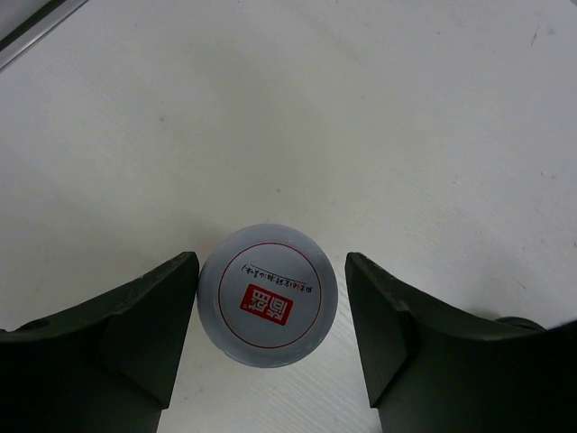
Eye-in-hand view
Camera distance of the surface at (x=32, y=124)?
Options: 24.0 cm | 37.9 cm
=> 24.0 cm
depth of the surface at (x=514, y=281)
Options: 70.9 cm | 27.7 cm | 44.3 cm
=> 27.7 cm
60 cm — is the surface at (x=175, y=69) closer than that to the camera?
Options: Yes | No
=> Yes
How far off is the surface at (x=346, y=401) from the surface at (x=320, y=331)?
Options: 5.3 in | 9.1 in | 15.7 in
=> 5.3 in
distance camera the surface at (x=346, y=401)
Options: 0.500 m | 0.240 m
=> 0.240 m
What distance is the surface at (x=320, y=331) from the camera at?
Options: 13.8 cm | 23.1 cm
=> 13.8 cm
